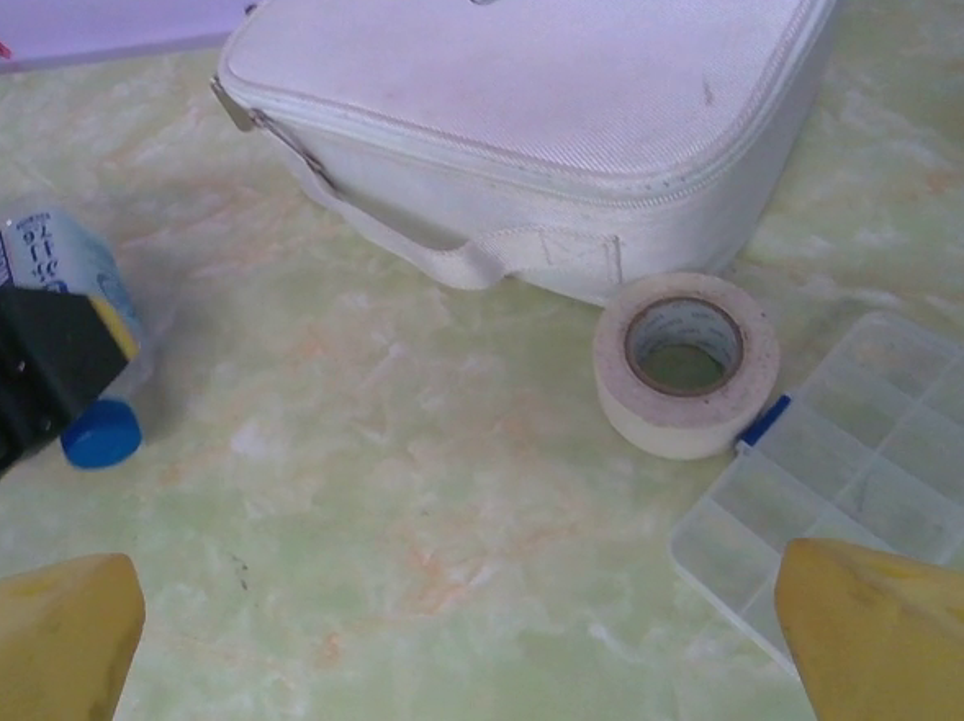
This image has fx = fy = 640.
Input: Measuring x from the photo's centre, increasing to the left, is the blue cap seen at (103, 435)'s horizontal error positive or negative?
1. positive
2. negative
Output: 1
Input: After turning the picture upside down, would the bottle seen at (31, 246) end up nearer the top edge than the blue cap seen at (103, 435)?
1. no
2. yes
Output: 1
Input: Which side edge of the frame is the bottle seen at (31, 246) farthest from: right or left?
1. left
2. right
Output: 2
